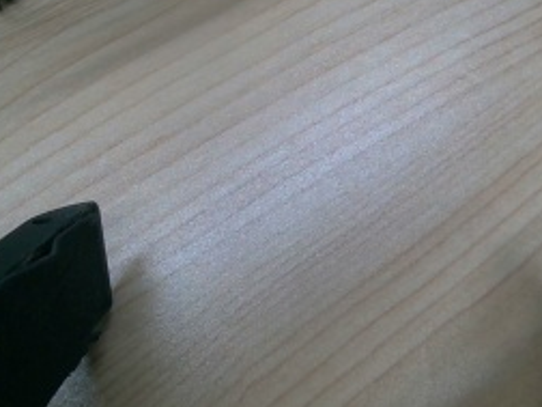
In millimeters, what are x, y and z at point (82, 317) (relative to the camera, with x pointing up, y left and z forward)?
(-19, 31, 79)

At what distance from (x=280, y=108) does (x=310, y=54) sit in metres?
0.019

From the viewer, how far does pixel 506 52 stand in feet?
0.404

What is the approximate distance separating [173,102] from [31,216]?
4.3cm

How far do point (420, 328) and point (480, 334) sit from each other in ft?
0.040

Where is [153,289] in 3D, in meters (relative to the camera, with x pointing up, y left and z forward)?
(-0.018, 0.024, 0.099)

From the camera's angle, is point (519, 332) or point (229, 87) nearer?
point (519, 332)

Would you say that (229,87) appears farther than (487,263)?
Yes

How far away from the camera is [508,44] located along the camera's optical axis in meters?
0.124

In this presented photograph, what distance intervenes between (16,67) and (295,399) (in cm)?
11.0

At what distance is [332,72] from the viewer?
122 millimetres

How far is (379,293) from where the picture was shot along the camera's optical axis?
0.319 feet

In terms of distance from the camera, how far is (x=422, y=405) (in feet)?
0.289

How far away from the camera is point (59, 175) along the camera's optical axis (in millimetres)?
112

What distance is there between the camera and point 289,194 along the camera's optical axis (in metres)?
0.108

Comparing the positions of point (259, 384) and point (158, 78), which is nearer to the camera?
point (259, 384)

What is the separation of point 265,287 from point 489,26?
96mm

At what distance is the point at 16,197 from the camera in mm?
110

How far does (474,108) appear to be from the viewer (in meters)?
0.116

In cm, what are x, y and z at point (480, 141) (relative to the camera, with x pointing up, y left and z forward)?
(1.5, -5.1, 11.2)

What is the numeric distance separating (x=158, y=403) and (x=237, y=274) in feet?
0.095
